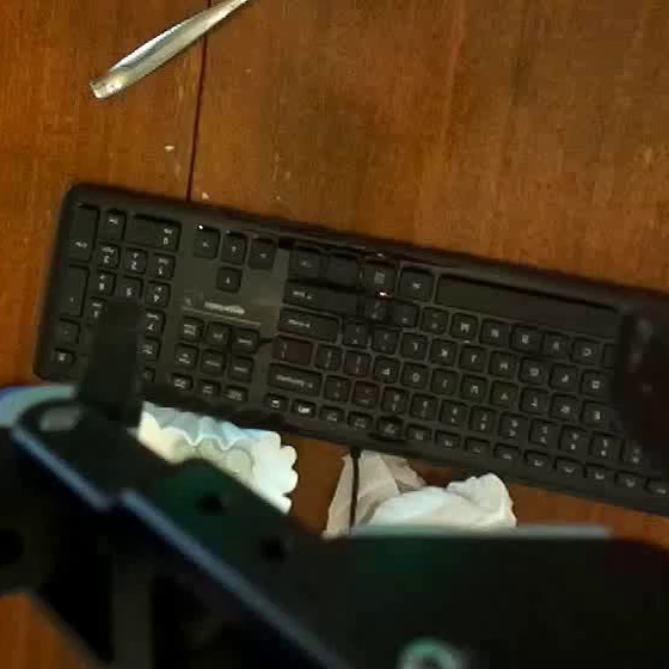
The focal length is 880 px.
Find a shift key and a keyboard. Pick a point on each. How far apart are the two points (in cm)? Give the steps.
Shift key: pixel (295, 380), depth ≈ 58.2 cm
Keyboard: pixel (375, 344), depth ≈ 57.1 cm
Offset across the image ≈ 5.7 cm
Depth offset = 58.2 - 57.1 = 1.1 cm
Distance = sqrt(offset across the image^2 + depth offset^2) = sqrt(5.7^2 + 1.1^2) = 5.8 cm
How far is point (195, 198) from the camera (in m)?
0.595
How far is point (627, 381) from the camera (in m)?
0.157
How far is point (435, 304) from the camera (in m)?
0.562
